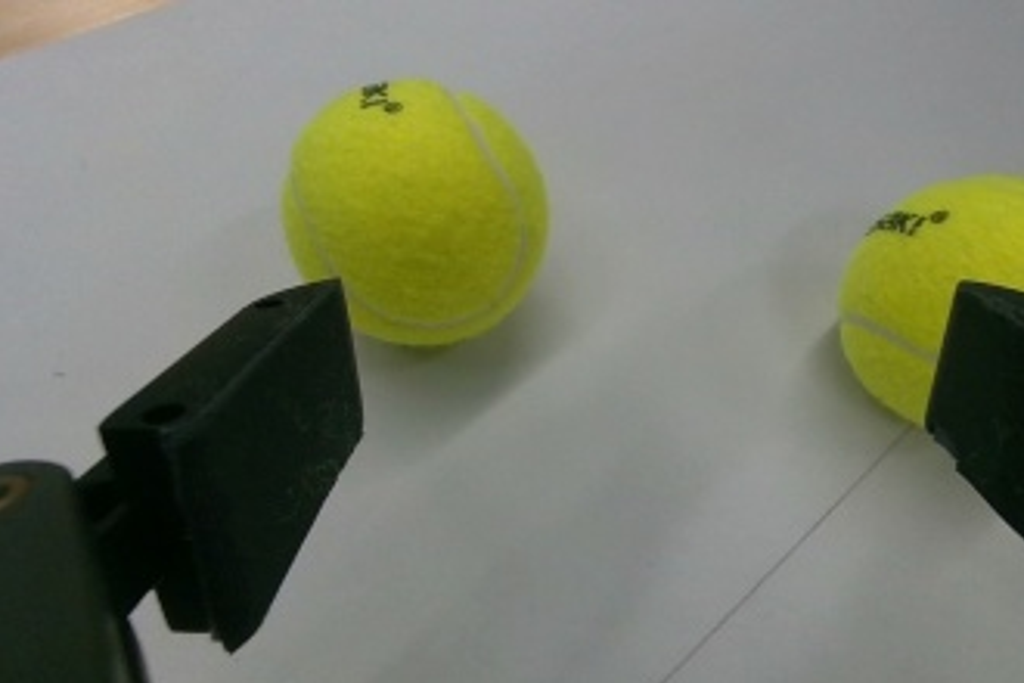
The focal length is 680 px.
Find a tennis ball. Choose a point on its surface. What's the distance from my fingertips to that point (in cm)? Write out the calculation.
Where the fingertips would meet: at (631, 343), depth ≈ 10.8 cm
Tennis ball: at (411, 187), depth ≈ 14.3 cm
Forward = object depth - fingertip depth = 14.3 - 10.8 = 3.5 cm
Right of the fingertips ≈ -4.5 cm
Down from the fingertips ≈ -3.5 cm
Distance = √(forward² + right² + down²) = √(3.5² + (-4.5)² + (-3.5)²) = 6.7 cm
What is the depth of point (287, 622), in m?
0.154
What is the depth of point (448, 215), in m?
0.146
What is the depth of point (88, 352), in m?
0.185
